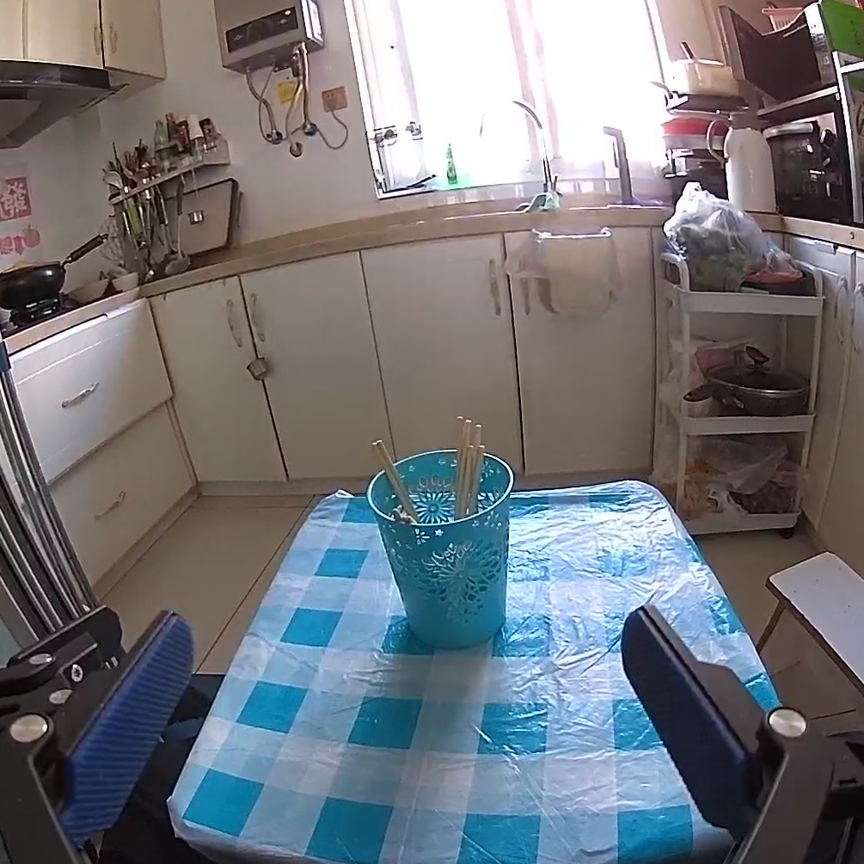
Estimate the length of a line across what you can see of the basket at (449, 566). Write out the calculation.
Actual size ≈ 19.2 cm
Opposite edges: (430, 646), (443, 451)
Size in pixels = √((443 − 430)² + (646 − 451)²) = 195 px
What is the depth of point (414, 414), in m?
1.47
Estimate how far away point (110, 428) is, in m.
1.33
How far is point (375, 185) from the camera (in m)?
1.67
